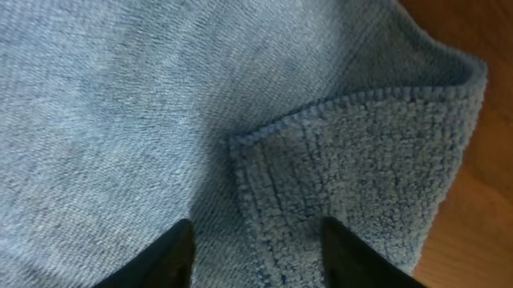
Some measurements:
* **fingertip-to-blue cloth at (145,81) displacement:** Left by 3.6 cm; up by 5.4 cm; forward by 1.6 cm.
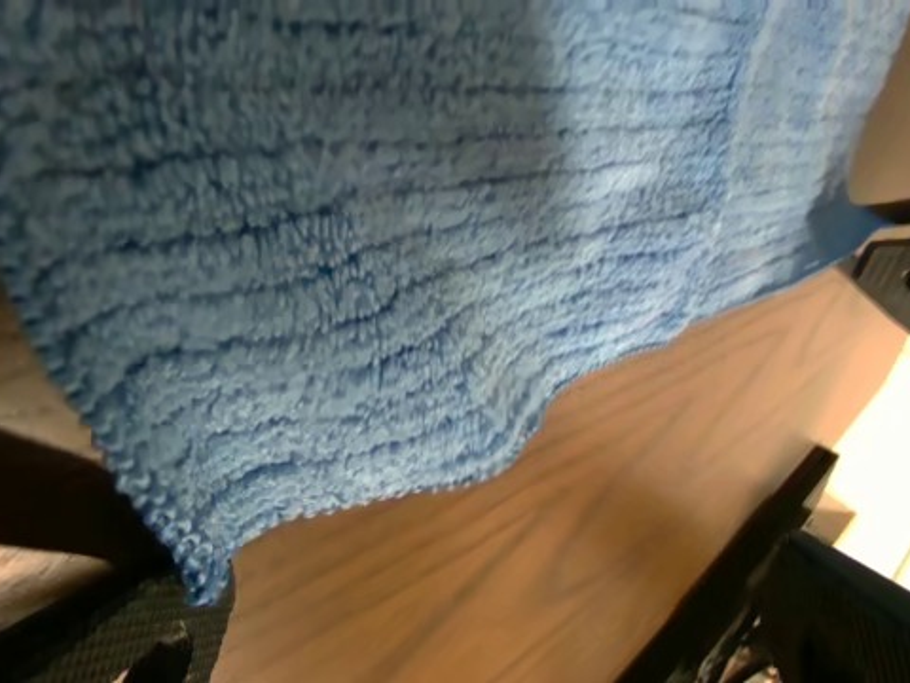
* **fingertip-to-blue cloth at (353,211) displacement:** Left by 1.8 cm; up by 5.1 cm; forward by 1.3 cm.
